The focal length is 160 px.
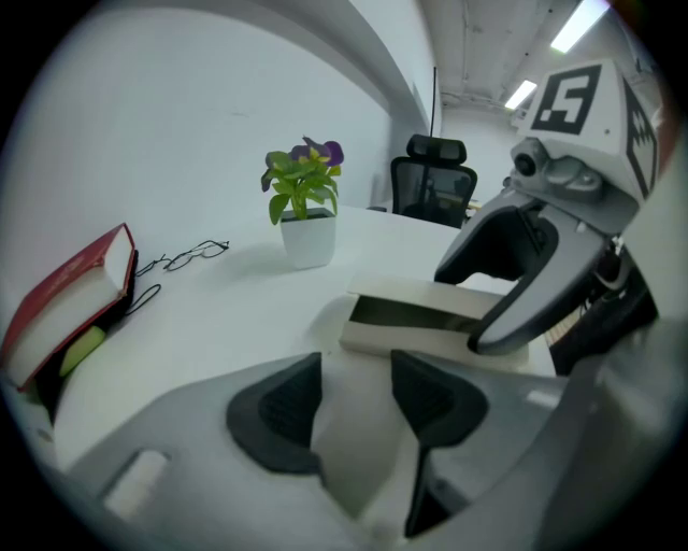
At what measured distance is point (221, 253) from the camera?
243mm

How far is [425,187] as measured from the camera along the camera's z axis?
843mm

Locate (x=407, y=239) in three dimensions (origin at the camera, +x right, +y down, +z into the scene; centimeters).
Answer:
(11.6, -6.7, 30.9)

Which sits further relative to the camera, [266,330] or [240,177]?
[240,177]

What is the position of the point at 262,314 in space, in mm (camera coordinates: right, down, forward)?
(-84, 41, 143)

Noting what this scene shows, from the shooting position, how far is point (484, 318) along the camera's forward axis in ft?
0.248

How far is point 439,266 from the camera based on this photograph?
140mm

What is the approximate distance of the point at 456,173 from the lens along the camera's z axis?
2.420 ft

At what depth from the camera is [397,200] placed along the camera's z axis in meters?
0.910

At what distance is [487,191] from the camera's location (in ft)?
8.307

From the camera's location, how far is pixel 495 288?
0.601 ft

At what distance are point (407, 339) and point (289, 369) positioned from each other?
0.078 metres

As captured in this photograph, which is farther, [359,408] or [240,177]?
[240,177]

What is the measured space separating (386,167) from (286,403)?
4.383ft

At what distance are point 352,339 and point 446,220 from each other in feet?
3.329

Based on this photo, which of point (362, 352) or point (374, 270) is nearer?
point (362, 352)

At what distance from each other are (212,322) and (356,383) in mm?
146

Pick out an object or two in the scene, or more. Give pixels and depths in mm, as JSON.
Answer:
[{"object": "case", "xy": [430, 293], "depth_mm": 113}]
